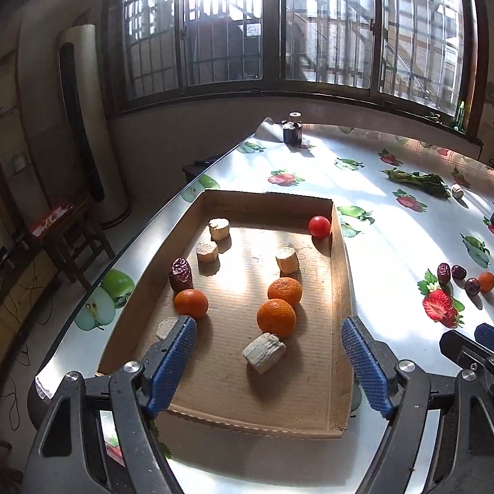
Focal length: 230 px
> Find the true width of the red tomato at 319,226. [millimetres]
The red tomato at 319,226: about 31 millimetres.
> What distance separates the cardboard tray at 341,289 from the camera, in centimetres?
It's roughly 22.8 centimetres from the lens.
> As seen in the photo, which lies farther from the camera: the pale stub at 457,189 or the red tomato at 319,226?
That's the pale stub.
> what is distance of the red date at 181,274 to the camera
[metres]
Roughly 0.239 metres.
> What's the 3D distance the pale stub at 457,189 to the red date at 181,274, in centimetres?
approx 63.1 centimetres
